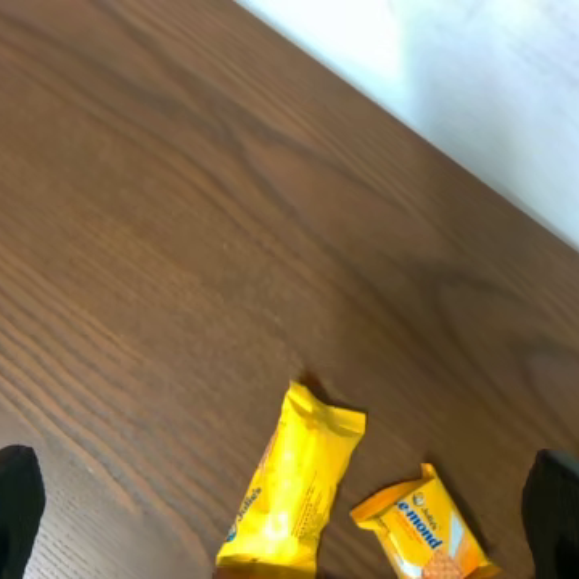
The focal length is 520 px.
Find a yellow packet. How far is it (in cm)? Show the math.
Position in the image: (269, 547)
Endpoints: (254, 473), (331, 506)
Size in pixels = √((331 − 254)² + (506 − 473)²) = 84 px
Real size ≈ 5.1 cm
Depth = focal length × real size / size in pixels = 520 × 5.1 / 84 = 31.6 cm
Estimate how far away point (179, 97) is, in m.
0.407
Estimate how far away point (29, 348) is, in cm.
34.3
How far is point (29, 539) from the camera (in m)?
0.092
